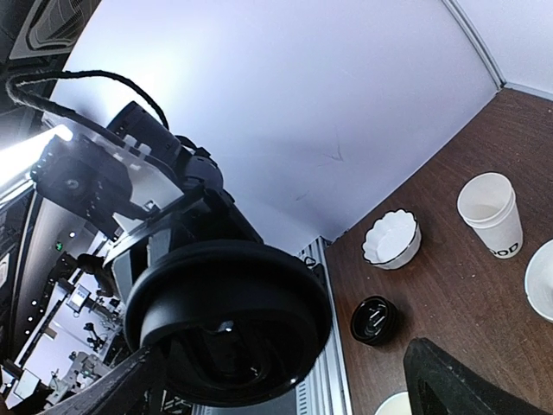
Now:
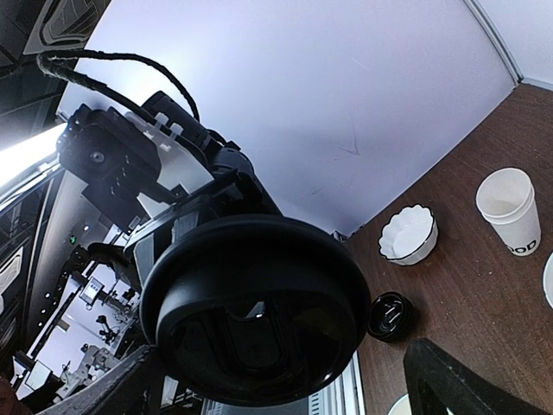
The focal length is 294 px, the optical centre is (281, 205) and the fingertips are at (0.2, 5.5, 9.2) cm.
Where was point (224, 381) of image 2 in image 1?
[204, 387]
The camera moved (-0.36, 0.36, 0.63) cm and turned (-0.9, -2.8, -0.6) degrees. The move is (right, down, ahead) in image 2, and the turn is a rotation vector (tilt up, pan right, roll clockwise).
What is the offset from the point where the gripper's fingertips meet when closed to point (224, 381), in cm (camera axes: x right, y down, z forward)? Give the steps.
Match in image 1: (204, 387)
Lens distortion: too large to triangulate
Depth by eye ~ 9.3 cm
Right of the camera ~ -2.1 cm
Down from the camera ~ 6.5 cm
From the fingertips = (right, down, depth) - fingertips = (-2.1, 6.5, 9.3) - (0.2, 5.5, 9.2) = (-2.3, 1.0, 0.1) cm
Is that point where the fingertips would close? maybe
